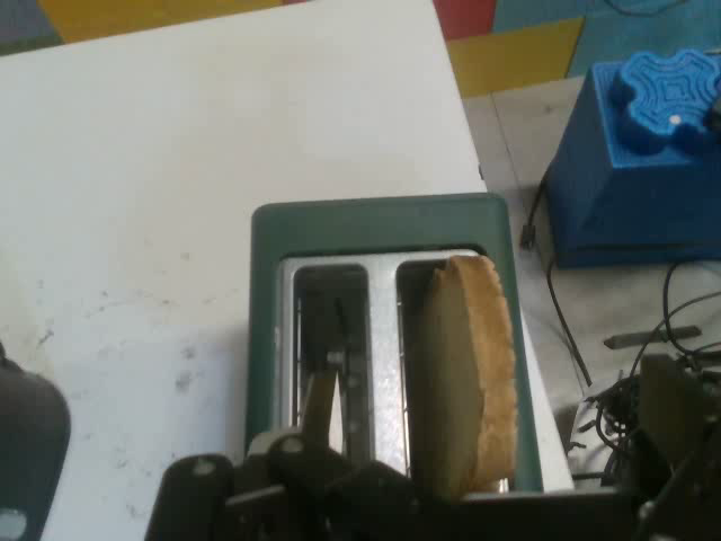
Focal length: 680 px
Is pixel 353,65 more in the foreground than pixel 421,444? Return JSON.
=> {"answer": false}
Judging by depth only, is pixel 530,32 nearer to the viewer than pixel 128,383? Return JSON.
=> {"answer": false}
So how far is pixel 128,383 from pixel 530,32, in inches? Return JSON.
=> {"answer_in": 33.6}
Can you tell if pixel 466,411 is closer to the camera than pixel 33,174? Return JSON.
=> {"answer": true}
Compute the depth of pixel 69,65 in camera coordinates. In inches, please. Return JSON.
=> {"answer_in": 22.1}
